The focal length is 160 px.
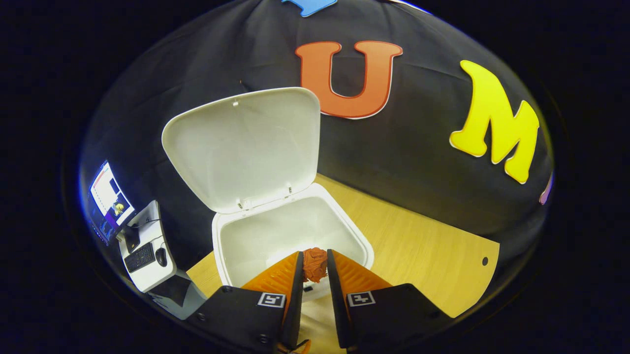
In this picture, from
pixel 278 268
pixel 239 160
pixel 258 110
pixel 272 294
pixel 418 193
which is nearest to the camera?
pixel 272 294

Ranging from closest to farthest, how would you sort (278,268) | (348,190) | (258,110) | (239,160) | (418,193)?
(278,268) → (258,110) → (239,160) → (418,193) → (348,190)

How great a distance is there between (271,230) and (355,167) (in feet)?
1.173

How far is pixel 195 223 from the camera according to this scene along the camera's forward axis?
0.748m

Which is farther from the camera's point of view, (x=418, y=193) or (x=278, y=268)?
(x=418, y=193)

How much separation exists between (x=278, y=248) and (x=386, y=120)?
48.7 centimetres

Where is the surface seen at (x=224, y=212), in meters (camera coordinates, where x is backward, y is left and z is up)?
(-0.228, 0.151, -0.057)

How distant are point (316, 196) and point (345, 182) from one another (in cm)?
35.7

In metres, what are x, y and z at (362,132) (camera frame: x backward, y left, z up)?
(-0.415, -0.135, 0.161)

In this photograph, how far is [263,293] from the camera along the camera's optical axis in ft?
0.211

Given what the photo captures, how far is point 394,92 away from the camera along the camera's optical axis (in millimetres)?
294

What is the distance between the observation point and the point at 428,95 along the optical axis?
245 mm

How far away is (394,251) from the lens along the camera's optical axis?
407 mm

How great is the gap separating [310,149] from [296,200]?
0.106 m

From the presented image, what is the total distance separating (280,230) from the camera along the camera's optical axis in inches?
12.99

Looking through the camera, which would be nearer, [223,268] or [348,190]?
[223,268]

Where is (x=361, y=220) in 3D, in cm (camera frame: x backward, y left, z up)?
(-51.1, -15.8, -15.1)

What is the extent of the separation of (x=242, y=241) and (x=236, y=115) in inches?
10.56

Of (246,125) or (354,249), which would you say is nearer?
(246,125)

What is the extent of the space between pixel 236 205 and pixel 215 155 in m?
0.108

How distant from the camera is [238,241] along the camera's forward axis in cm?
26.8

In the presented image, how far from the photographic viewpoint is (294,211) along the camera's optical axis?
29.9 centimetres

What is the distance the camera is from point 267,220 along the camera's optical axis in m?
0.281
